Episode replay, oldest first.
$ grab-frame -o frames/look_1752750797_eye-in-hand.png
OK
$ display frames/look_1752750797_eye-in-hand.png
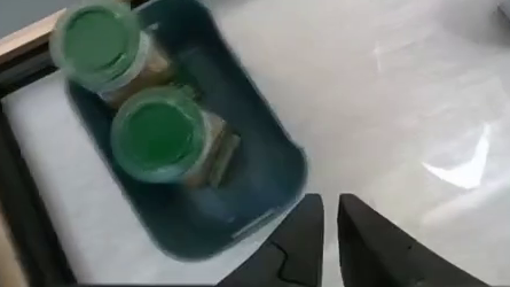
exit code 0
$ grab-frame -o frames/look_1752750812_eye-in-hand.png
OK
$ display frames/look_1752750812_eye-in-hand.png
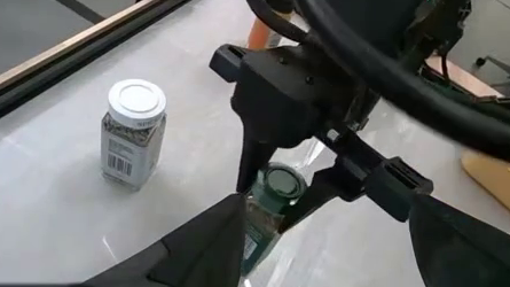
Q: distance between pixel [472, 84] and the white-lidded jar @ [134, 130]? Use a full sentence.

Pixel [472, 84] and the white-lidded jar @ [134, 130] are 70.7 centimeters apart.

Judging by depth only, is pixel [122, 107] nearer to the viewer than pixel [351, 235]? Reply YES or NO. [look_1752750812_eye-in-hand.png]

YES.

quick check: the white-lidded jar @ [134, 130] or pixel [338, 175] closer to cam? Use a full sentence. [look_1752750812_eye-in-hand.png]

Looking at the white-lidded jar @ [134, 130] and pixel [338, 175], what sits nearer the lens is pixel [338, 175].

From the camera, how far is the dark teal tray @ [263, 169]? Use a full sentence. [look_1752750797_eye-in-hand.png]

From the lens, the dark teal tray @ [263, 169] is about 28.0 centimeters away.

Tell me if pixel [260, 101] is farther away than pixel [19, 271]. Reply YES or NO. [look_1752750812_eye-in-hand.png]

NO.

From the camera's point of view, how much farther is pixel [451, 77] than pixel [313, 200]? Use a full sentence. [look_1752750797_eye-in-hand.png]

Measured from the camera, pixel [451, 77] sits behind pixel [313, 200] by 17.3 centimeters.

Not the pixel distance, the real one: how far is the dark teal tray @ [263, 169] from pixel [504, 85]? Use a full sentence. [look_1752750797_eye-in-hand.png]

The actual distance between the dark teal tray @ [263, 169] and pixel [504, 85] is close to 19.7 centimeters.

